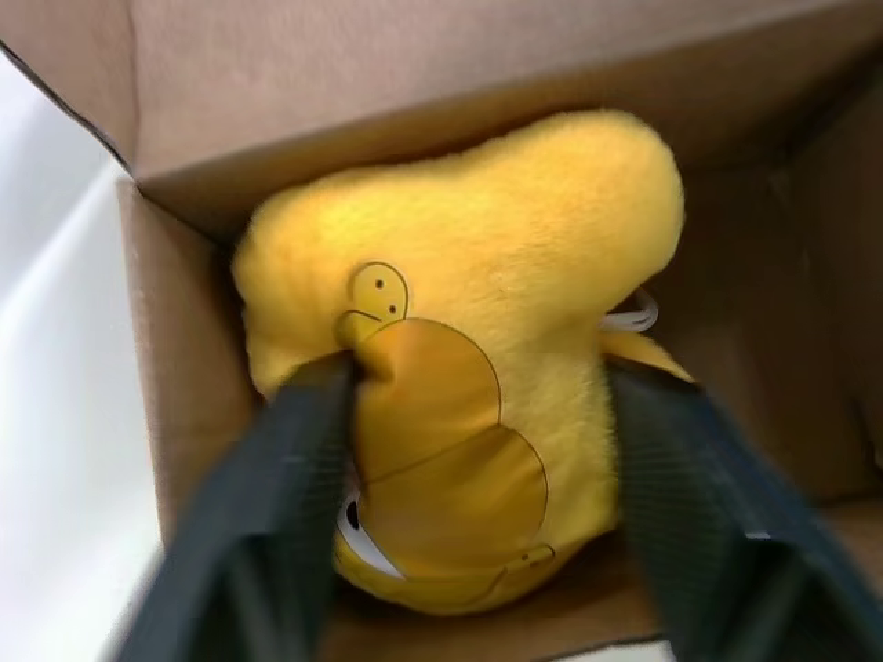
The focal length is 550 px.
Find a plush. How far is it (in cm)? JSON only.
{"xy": [467, 272], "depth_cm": 8.2}
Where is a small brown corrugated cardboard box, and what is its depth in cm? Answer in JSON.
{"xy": [228, 102], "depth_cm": 8.5}
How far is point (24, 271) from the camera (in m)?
0.160
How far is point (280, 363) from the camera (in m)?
0.098
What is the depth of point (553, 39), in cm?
7.9
